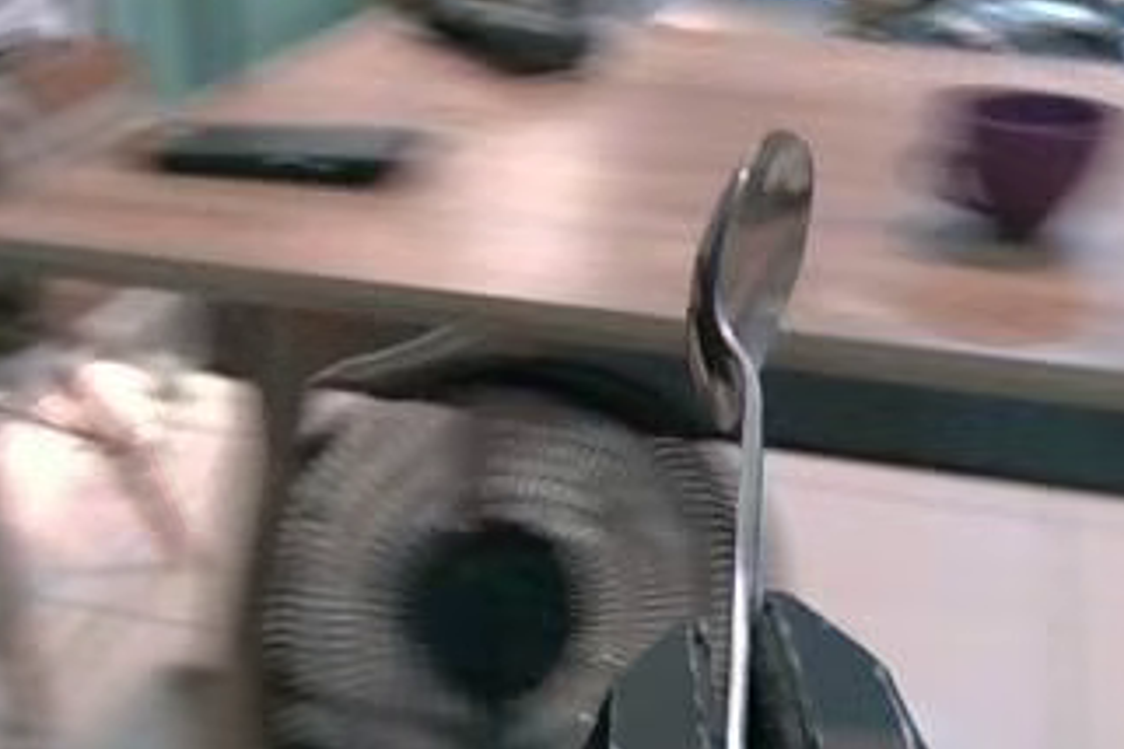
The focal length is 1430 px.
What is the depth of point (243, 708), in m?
0.870
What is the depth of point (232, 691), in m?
0.864
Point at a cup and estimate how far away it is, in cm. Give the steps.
Location: (1013, 152)
Endpoints: (930, 140), (1083, 178)
Size in pixels = sqrt((1083 - 930)**2 + (178 - 140)**2) = 158 px
Real size ~ 8.3 cm
Distance from the camera = focal length * real size / size in pixels = 1430 * 8.3 / 158 = 75.1 cm
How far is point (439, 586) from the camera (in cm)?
88.3
